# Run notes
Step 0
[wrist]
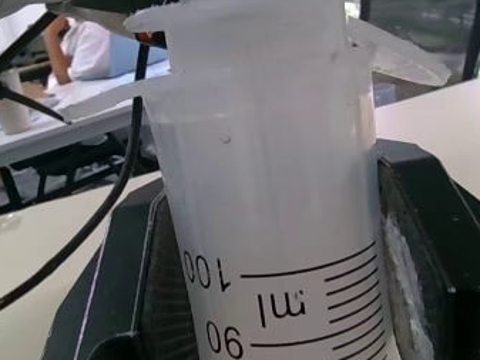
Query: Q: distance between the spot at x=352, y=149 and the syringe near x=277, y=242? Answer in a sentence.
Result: The real-world distance between the spot at x=352, y=149 and the syringe near x=277, y=242 is approximately 0.7 inches.
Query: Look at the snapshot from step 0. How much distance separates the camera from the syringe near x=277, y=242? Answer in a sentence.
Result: The range from the camera to the syringe near x=277, y=242 is 3.0 inches.
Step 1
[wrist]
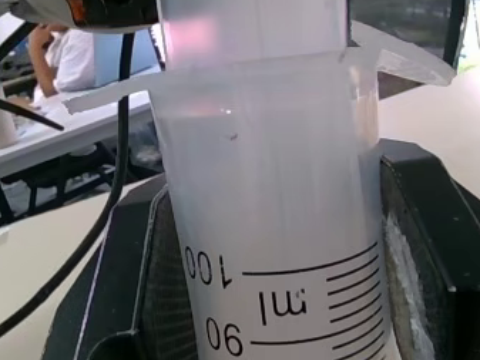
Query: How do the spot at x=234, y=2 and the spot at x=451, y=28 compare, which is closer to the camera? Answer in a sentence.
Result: Of the spot at x=234, y=2 and the spot at x=451, y=28, nearest the camera position is the spot at x=234, y=2.
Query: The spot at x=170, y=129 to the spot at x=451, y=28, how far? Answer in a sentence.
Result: The actual distance between the spot at x=170, y=129 and the spot at x=451, y=28 is close to 33.3 inches.
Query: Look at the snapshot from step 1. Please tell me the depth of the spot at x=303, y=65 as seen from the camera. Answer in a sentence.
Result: The spot at x=303, y=65 lies at roughly 2.9 inches from the camera.
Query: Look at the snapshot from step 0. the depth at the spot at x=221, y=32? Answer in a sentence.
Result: The distance from the camera to the spot at x=221, y=32 is 2.9 inches.
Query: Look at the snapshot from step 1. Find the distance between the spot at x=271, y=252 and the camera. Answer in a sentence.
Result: The range from the camera to the spot at x=271, y=252 is 3.0 inches.
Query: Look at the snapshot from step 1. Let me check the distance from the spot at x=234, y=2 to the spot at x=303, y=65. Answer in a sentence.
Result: distance from the spot at x=234, y=2 to the spot at x=303, y=65 is roughly 0.5 inches
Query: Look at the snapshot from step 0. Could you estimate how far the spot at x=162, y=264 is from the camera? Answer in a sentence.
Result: Along the camera's viewing axis, the spot at x=162, y=264 is 3.0 inches out.
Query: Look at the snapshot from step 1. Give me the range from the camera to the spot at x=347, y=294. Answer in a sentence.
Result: Looking through the camera, the spot at x=347, y=294 is about 3.1 inches away.
